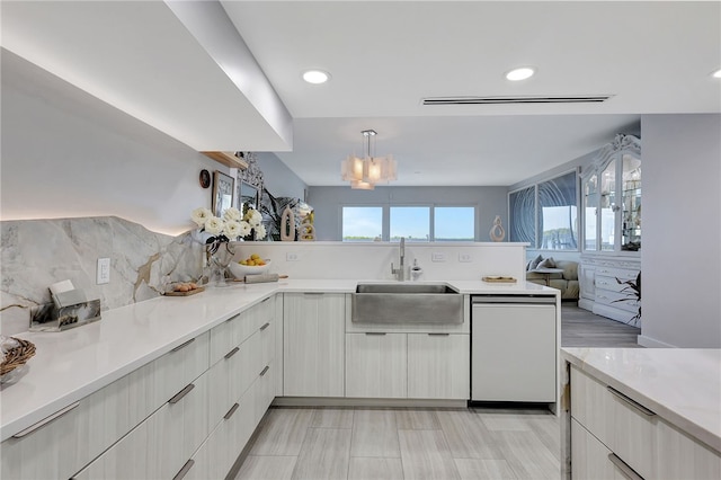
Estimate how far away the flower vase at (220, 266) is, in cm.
267.0
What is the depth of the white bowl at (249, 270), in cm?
253.3
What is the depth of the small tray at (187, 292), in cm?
193.9
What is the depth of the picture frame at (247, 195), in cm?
393.8
